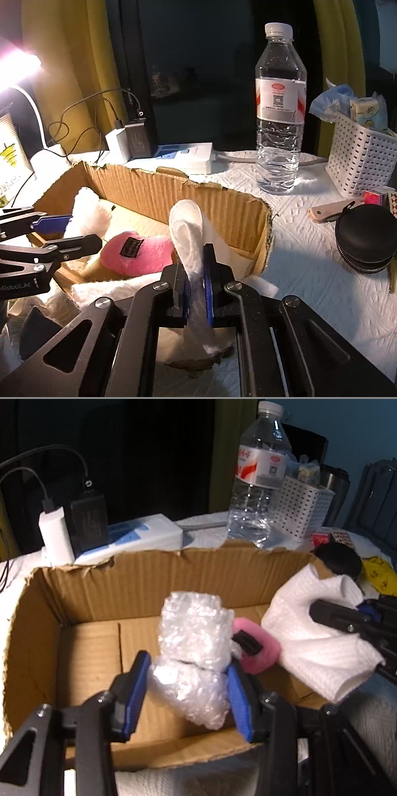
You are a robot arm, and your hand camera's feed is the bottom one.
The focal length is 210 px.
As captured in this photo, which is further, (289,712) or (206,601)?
(206,601)

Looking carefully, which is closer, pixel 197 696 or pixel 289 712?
pixel 289 712

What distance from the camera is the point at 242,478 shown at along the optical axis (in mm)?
237

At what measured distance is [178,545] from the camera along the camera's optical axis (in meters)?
0.279

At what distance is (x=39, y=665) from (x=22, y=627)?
3.1 centimetres

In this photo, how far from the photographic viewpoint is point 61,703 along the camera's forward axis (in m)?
0.117

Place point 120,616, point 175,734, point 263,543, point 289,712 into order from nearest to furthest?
point 289,712 < point 175,734 < point 120,616 < point 263,543

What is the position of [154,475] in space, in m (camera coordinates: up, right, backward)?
(0.473, -0.160, -0.694)

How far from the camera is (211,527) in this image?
34.5 centimetres

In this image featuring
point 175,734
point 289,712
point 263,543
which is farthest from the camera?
point 263,543

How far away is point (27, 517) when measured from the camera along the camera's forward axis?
0.415m

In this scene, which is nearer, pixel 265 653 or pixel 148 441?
pixel 265 653

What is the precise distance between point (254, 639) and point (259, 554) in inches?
2.92

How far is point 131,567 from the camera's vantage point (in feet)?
0.492

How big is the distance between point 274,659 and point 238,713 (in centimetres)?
8.4

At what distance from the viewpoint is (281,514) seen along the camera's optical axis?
36.1 cm

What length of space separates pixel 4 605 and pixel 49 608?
0.119m

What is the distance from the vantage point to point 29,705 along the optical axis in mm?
81

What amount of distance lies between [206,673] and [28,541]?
0.583 metres

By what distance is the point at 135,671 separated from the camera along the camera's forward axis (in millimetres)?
92

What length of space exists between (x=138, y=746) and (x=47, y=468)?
0.665 m

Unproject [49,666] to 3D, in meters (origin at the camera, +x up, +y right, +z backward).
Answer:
(-0.052, -0.112, -0.123)

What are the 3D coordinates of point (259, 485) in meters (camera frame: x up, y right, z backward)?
(0.140, 0.078, -0.231)
